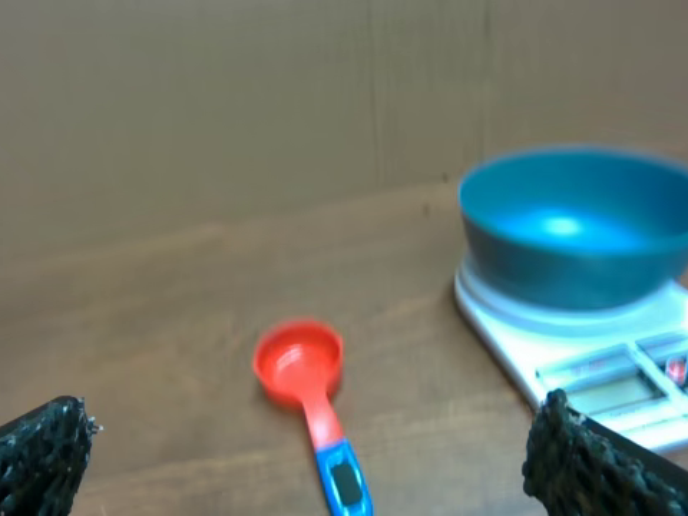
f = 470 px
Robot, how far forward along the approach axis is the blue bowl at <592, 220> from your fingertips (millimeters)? 298
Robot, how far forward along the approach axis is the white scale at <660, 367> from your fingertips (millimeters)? 162
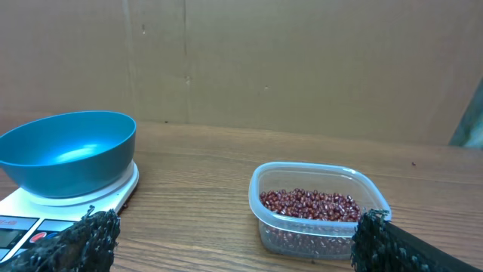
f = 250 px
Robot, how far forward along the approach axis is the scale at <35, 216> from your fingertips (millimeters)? 160
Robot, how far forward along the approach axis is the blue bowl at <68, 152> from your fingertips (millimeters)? 272
